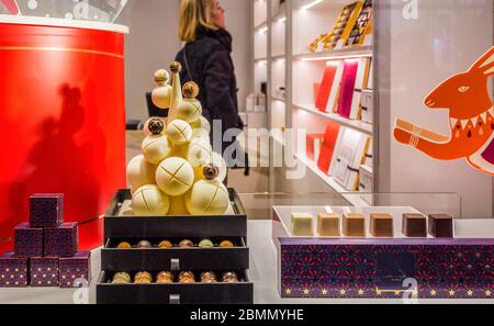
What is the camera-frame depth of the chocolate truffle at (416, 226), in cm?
134.7
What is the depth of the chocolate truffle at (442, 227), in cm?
133.2
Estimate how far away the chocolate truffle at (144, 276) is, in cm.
126.0
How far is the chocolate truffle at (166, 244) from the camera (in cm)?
130.5
